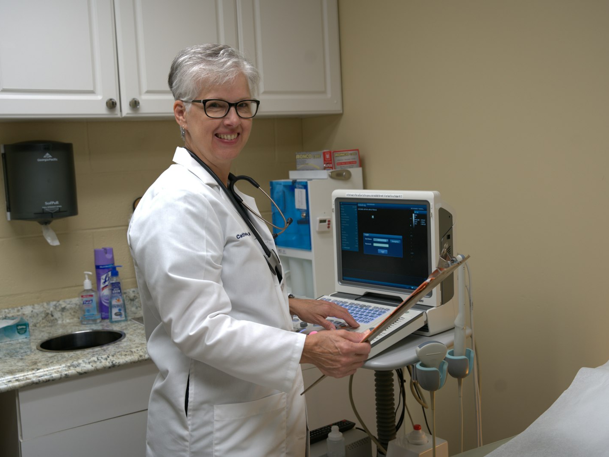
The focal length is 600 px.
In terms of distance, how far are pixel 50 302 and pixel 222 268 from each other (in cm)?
141

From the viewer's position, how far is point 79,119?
226 centimetres

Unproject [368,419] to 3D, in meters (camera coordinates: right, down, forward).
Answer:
(0.25, 0.75, 2.37)

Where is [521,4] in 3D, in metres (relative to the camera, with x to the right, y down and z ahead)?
(0.68, -0.70, 1.86)

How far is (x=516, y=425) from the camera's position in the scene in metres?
2.00

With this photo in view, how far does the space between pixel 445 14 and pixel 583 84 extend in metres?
0.62

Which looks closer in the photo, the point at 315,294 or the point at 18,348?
the point at 18,348

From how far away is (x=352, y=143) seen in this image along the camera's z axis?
8.67 ft

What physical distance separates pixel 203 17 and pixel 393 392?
1547mm

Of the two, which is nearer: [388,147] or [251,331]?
[251,331]

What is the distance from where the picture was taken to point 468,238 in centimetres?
211

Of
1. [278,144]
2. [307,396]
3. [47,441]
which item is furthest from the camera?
[278,144]

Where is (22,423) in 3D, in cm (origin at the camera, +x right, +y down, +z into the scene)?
(-84, 58, 179)

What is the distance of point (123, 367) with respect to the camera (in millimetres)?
1932

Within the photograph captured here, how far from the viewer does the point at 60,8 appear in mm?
2009

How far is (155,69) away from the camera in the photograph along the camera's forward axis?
221cm

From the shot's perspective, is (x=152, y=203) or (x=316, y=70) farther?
(x=316, y=70)

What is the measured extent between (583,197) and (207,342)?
3.93ft

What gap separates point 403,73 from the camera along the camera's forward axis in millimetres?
2326

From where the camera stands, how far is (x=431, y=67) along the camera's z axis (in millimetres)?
2203

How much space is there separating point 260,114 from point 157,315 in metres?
1.38

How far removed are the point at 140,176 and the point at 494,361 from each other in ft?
5.18

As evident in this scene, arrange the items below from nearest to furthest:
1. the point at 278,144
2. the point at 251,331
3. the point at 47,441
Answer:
the point at 251,331 → the point at 47,441 → the point at 278,144
